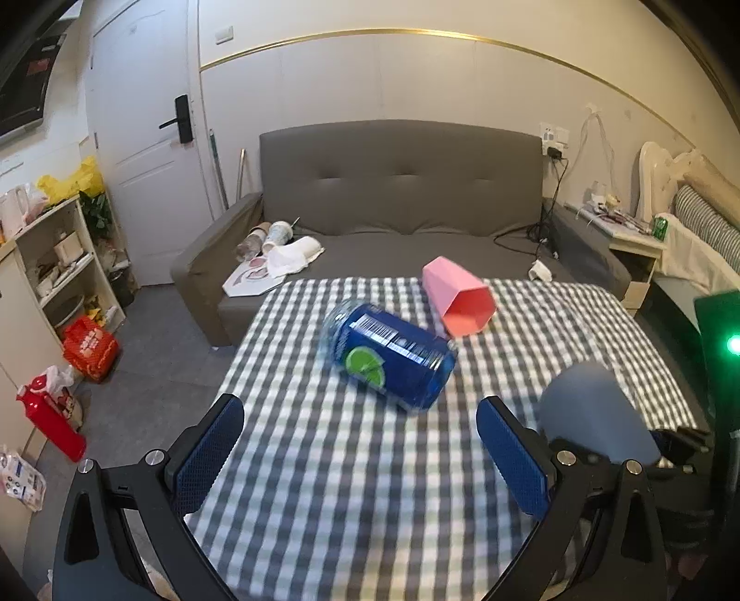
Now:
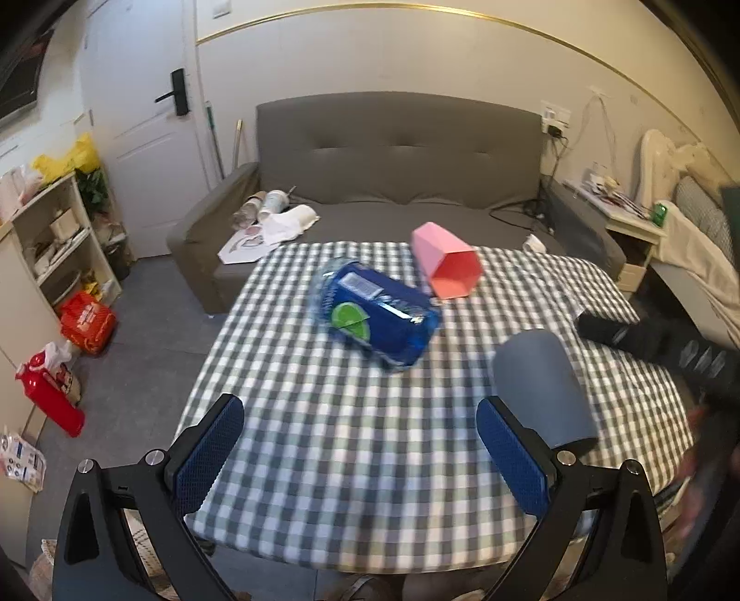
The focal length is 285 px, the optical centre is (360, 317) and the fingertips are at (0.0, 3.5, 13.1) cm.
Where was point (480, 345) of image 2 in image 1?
[495, 383]
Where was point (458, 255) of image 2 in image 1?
[471, 292]
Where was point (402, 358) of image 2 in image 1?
[418, 403]
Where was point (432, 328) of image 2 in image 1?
[448, 370]
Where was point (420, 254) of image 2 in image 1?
[431, 290]
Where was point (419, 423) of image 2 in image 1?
[437, 468]
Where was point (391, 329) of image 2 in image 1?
[407, 374]
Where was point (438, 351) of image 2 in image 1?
[454, 392]
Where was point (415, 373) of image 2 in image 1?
[431, 416]
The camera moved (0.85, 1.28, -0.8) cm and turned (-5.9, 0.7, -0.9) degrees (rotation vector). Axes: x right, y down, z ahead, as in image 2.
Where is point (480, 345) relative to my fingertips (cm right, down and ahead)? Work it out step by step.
In image 1: (495, 383)
Lens distortion: too large to triangulate
Estimated depth ≈ 26.9 cm
Right of the camera ≈ 12.2 cm
Down from the camera ≈ 2.8 cm
From the fingertips = (right, down, depth) - fingertips = (12.2, 2.8, 26.9) - (0.0, 3.5, 13.1) = (12.2, -0.7, 13.8) cm
Would the fingertips close on that exact spot? no
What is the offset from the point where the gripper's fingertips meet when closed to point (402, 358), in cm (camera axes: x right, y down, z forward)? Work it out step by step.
In image 1: (418, 403)
Lens distortion: too large to triangulate
Estimated depth ≈ 22.1 cm
Right of the camera = (x - centre x) * depth / focal length = (402 - 360) * 22.1 / 285 = 3.3 cm
Down from the camera = (y - centre y) * depth / focal length = (358 - 317) * 22.1 / 285 = 3.2 cm
From the fingertips = (right, down, depth) - fingertips = (3.3, 3.2, 22.1) - (0.0, 3.5, 13.1) = (3.3, -0.3, 9.0) cm
Would the fingertips close on that exact spot? no
